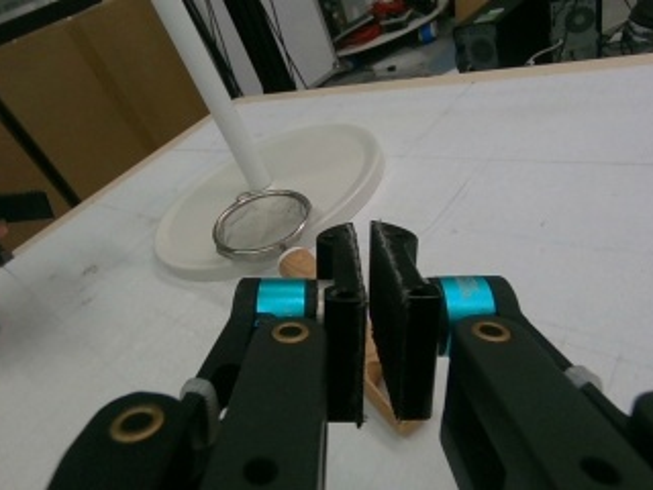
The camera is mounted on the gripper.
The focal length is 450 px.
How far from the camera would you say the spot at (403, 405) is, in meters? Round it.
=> Depth: 0.08 m.
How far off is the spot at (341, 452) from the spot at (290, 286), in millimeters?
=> It's about 123 mm.
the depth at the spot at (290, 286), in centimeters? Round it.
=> I'd estimate 8 cm.
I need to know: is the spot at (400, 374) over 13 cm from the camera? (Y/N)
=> N
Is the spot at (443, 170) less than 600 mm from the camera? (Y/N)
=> Y
